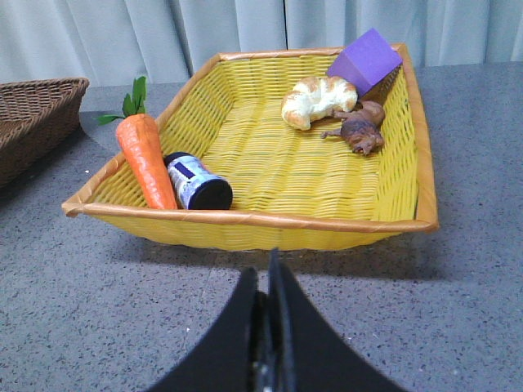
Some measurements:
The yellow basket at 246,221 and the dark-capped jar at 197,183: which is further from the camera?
dark-capped jar
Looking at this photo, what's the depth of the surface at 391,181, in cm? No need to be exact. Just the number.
37
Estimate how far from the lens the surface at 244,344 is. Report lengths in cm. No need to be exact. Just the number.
7
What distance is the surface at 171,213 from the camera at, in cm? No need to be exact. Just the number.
31
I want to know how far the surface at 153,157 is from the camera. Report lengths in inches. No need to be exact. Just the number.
15
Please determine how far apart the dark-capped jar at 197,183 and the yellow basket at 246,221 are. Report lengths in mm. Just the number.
88
